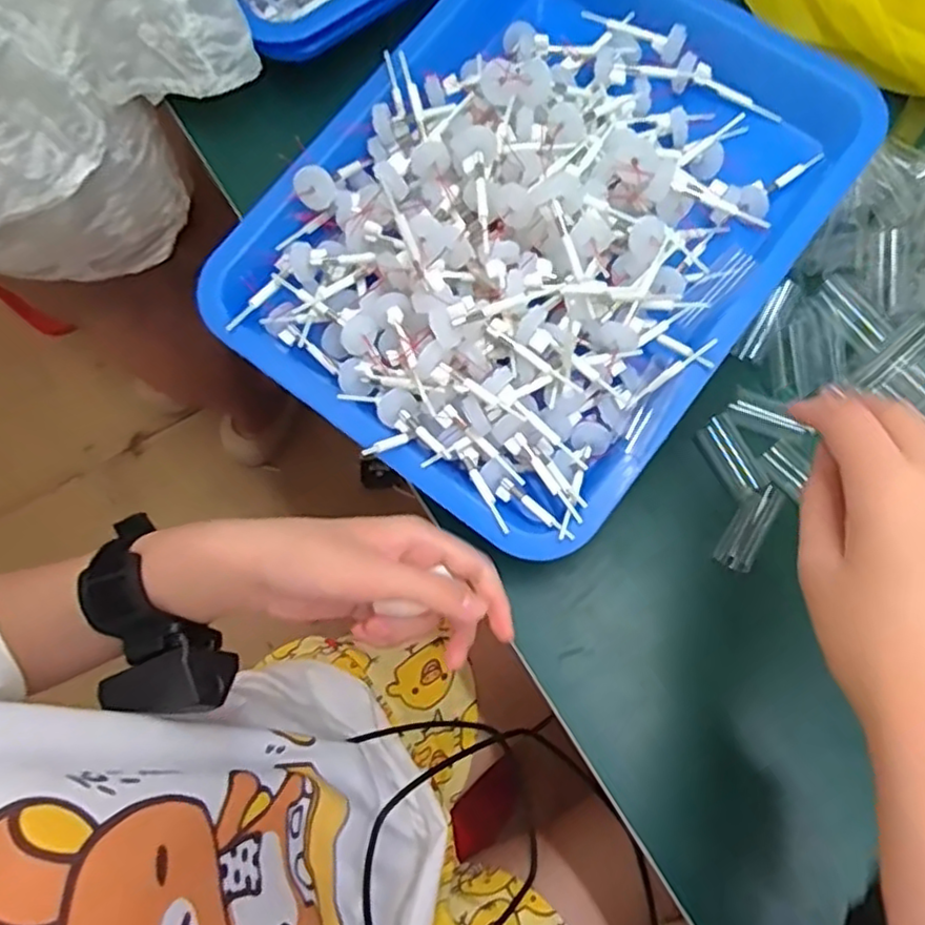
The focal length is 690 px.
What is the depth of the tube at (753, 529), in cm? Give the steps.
Opposite edges: (773, 485), (729, 570)
Physical size ≈ 5.5 cm
Size in the image = sqrt((773 - 729)^2 + (570 - 485)^2) = 96 px
Depth = focal length * physical size / size in the image = 690 * 5.5 / 96 = 39.5 cm
